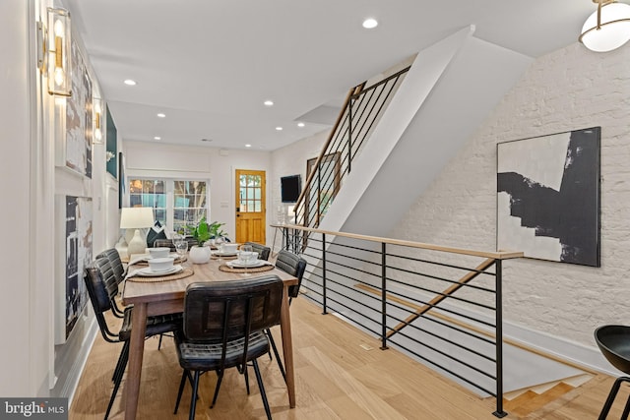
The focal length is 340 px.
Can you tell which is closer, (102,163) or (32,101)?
(32,101)

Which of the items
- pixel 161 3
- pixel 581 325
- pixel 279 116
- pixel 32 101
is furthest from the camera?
pixel 279 116

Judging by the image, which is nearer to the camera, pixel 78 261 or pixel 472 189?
pixel 78 261

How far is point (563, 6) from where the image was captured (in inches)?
87.4

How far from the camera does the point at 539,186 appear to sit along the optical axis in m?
2.97

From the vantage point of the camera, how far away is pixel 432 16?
93.8 inches

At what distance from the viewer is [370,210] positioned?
12.6ft

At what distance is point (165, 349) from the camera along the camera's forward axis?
9.08 ft

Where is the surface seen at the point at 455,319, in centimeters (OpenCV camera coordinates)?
(159, 123, 383)

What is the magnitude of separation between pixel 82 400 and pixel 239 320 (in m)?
1.30

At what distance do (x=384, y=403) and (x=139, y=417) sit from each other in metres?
1.38

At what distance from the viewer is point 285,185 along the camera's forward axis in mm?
7891

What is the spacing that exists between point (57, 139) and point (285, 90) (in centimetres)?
255

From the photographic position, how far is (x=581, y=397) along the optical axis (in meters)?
2.17

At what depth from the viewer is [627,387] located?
2350 millimetres

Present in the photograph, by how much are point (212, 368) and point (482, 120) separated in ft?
10.9

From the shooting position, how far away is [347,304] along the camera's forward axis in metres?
4.92

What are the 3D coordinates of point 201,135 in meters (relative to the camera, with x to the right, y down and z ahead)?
(-2.36, -1.55, 7.04)

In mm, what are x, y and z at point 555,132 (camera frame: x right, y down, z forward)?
(2038, -658, 2871)

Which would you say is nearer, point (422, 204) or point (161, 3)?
point (161, 3)

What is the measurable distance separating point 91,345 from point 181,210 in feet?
19.5

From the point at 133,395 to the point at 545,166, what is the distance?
3389 millimetres

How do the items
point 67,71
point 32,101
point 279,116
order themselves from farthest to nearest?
point 279,116
point 67,71
point 32,101
